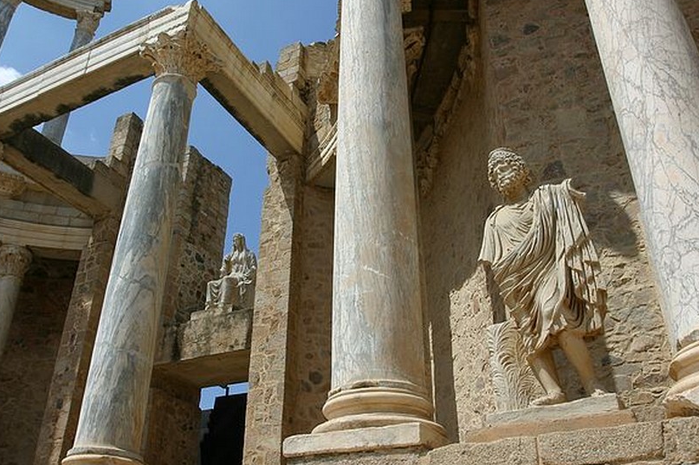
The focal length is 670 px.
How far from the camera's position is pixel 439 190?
34.6 feet

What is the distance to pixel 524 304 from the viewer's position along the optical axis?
4.71 meters

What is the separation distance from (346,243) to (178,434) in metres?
9.74

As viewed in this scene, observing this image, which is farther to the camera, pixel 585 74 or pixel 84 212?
pixel 84 212

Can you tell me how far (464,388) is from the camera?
7846 mm

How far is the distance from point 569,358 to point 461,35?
6.55m

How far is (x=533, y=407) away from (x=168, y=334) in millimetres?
9898

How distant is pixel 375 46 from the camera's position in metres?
5.97

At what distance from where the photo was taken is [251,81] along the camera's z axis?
1123cm

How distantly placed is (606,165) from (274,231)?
6.47 metres

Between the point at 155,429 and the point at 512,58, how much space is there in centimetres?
931

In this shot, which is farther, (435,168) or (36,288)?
(36,288)

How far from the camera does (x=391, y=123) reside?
18.3ft

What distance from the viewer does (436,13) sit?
960cm

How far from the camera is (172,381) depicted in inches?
529

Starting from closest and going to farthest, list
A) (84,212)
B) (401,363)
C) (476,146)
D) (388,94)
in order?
(401,363) → (388,94) → (476,146) → (84,212)

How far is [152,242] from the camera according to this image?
849 cm

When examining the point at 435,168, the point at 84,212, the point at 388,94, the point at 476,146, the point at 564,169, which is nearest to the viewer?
the point at 388,94

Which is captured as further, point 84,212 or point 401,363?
point 84,212

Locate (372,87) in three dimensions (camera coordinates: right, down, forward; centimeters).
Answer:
(20, -124, 574)

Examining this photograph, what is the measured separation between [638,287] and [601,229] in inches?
27.8

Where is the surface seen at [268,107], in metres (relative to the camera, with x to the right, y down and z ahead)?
(-1.42, -2.18, 11.68)

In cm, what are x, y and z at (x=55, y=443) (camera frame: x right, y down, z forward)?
(-517, 372, 1172)
